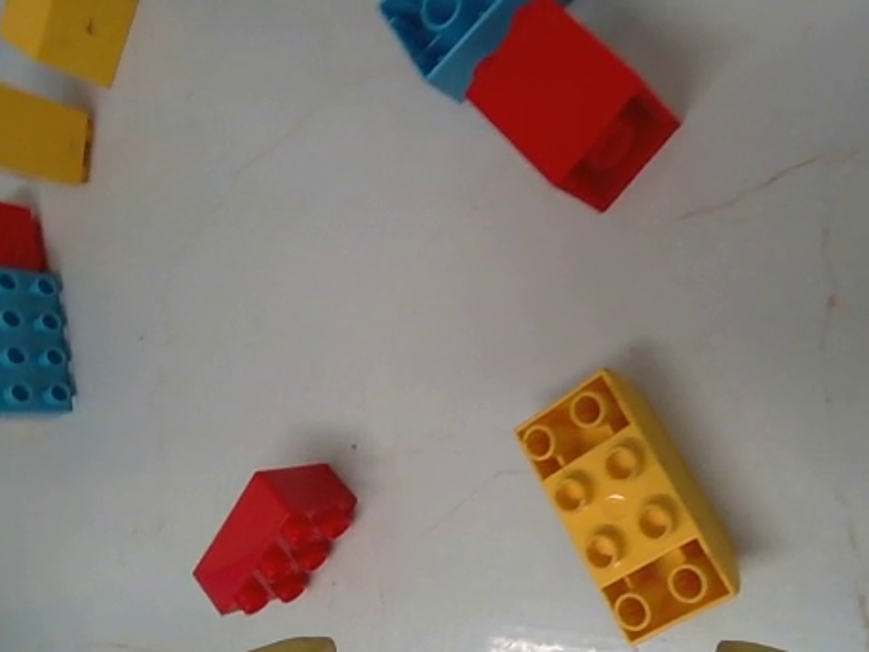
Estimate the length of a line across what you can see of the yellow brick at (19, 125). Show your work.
Actual size ≈ 3.1 cm
Opposite edges: (10, 170), (27, 94)
Apparent size = √((27 − 10)² + (170 − 94)²) = 78 px
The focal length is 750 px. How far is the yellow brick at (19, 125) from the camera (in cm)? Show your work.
Depth = focal length × actual size / apparent size = 750 × 3.1 / 78 = 29.8 cm
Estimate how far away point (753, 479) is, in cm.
18.9
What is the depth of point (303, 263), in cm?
26.3
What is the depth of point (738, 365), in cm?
19.1
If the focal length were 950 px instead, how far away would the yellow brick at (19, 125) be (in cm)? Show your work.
Depth = focal length × actual size / apparent size = 950 × 3.1 / 78 = 37.8 cm
